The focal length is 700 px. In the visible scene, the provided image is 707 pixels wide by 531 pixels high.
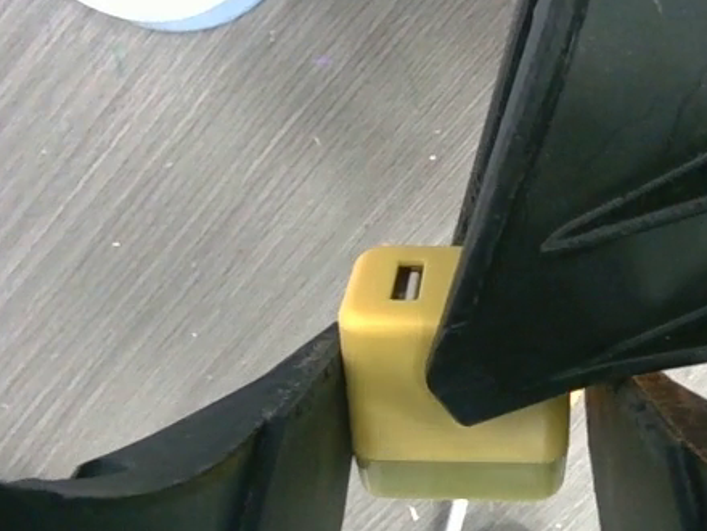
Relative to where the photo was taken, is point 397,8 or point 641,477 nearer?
point 641,477

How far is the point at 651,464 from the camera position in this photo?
0.281 ft

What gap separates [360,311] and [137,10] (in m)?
0.212

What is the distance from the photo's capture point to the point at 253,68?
1.019 feet

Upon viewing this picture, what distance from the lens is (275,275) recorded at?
1.078 feet

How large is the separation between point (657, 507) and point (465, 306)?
38 mm

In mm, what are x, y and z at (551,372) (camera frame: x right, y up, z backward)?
(31, -17, -105)

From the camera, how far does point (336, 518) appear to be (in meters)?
0.129

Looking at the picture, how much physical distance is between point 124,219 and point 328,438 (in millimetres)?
237

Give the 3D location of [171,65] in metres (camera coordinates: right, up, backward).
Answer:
(-0.076, 0.086, -0.315)

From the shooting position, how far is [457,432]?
125 millimetres

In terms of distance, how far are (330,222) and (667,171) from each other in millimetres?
242

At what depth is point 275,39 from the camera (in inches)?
12.07

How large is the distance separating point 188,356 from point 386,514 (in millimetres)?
122

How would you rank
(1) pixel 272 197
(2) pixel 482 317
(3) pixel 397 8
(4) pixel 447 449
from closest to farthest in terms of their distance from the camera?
(2) pixel 482 317 → (4) pixel 447 449 → (3) pixel 397 8 → (1) pixel 272 197

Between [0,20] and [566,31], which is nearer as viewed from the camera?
[566,31]

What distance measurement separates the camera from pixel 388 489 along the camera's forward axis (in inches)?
5.40

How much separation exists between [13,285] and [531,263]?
0.308m

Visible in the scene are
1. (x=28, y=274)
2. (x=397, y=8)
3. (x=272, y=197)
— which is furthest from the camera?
(x=28, y=274)

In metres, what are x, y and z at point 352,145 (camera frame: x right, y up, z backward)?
(0.001, 0.053, -0.311)

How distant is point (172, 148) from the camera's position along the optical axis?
32.3 cm

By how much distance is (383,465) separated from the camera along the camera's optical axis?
13.3 centimetres
